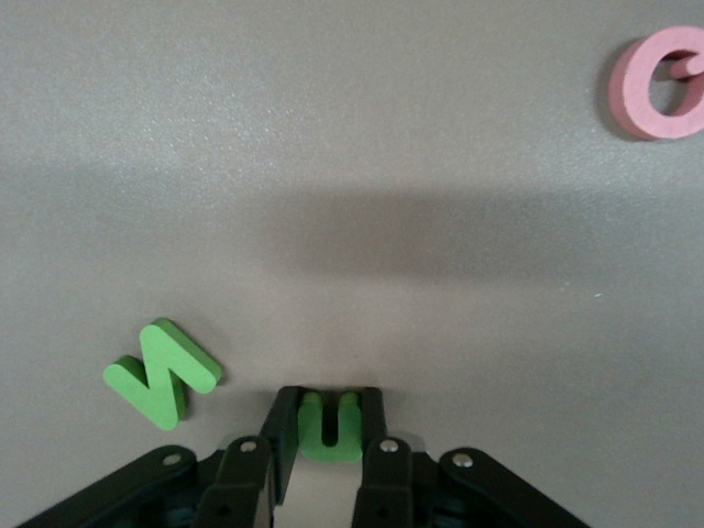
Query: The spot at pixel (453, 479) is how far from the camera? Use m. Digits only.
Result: 0.104
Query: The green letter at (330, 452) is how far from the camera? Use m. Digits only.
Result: 0.152
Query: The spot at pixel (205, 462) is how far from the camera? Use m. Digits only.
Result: 0.118
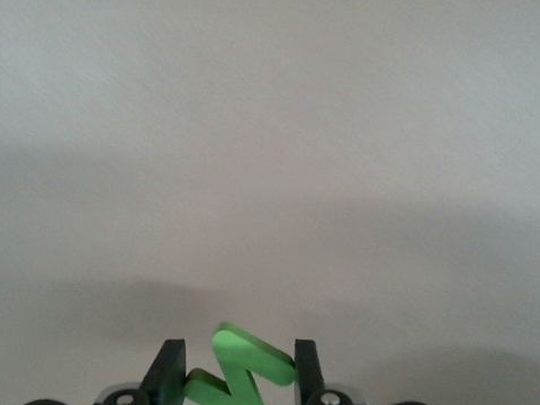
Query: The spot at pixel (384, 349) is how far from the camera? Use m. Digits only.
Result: 0.241
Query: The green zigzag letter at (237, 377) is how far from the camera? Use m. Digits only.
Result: 0.142
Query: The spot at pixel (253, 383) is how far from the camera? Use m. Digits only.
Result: 0.145
